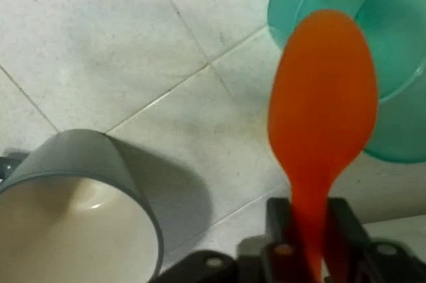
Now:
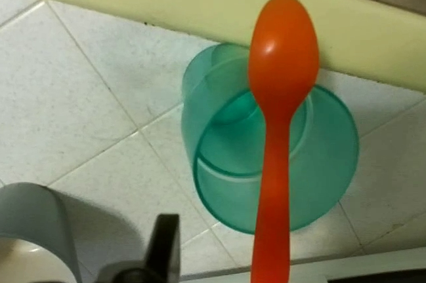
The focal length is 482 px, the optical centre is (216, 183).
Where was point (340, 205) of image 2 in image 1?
out of view
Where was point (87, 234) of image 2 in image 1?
[149, 189]
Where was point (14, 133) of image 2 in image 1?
[69, 69]
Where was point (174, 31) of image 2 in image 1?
out of view
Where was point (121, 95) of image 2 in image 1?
[191, 21]
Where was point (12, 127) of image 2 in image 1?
[67, 62]
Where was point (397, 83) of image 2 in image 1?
out of view
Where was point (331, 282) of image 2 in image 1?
out of view
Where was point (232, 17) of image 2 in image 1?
out of view
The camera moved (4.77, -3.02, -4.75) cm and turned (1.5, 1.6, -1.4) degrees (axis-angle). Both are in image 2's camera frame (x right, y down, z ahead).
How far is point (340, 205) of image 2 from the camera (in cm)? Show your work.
In image 1: out of view, so can't triangulate
Depth ≈ 43.6 cm
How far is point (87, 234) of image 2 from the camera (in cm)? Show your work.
In image 1: (149, 189)
Lens distortion: small
Corrected for the turn = (149, 189) rotated by (-1.5, -1.6, 1.4) degrees = (135, 200)
Disparity in x = 135 − 87 = 48 px
Pixels from centre = 135 − 216 = -81 px
Depth = (focal length × move right − pixels from centre × move ahead) / disparity = (482 × 4.77 − (-81) × (-4.75)) / 48 = (2299.14 − 384.75) / 48 = 1914.39 / 48 = 39.9 cm
